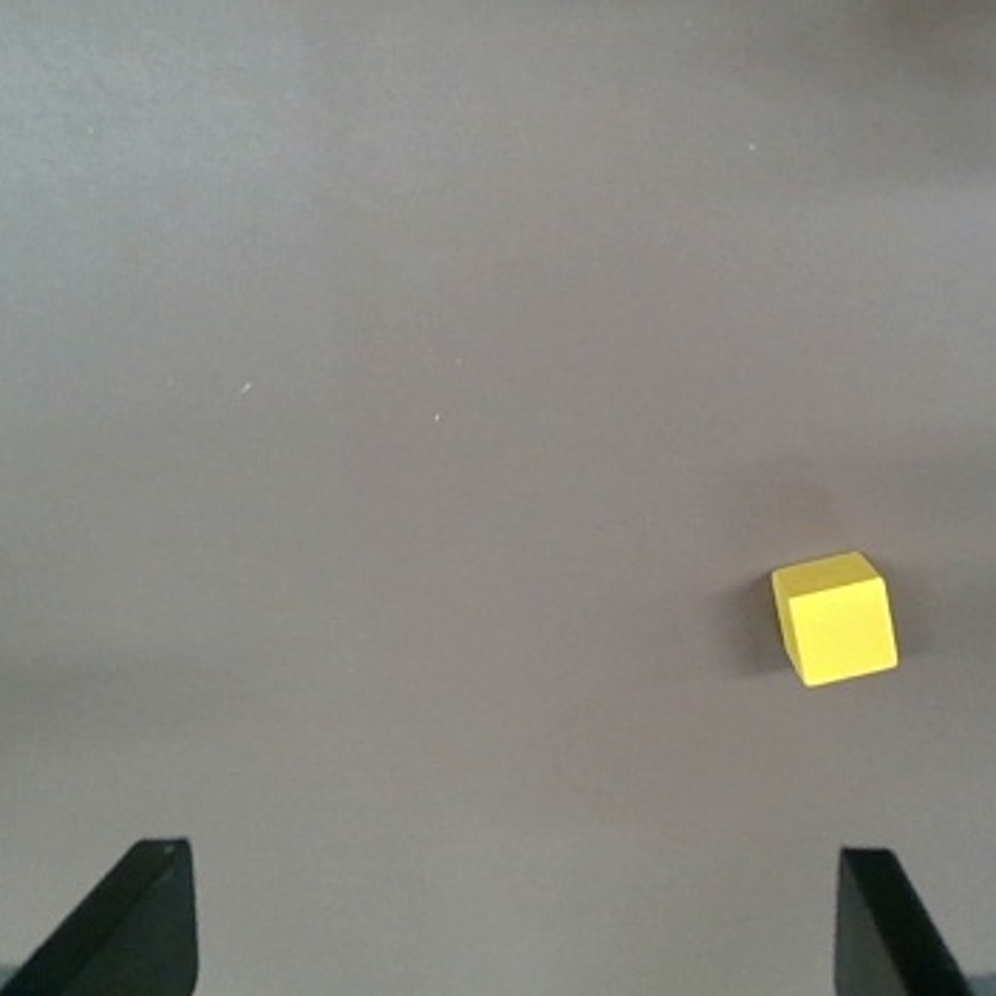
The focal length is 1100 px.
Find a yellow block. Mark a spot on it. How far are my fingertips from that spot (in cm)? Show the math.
Where the fingertips would meet: at (526, 875), depth ≈ 16.4 cm
Yellow block: at (833, 601), depth ≈ 54.9 cm
Ahead = object depth - fingertip depth = 54.9 - 16.4 = 38.5 cm
Right of the fingertips ≈ 12.8 cm
Down from the fingertips ≈ 0.3 cm
Total distance = √(ahead² + right² + down²) = √(38.5² + 12.8² + 0.3²) = 40.6 cm
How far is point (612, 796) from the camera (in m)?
0.62
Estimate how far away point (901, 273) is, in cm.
56.1
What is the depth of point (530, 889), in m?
0.63
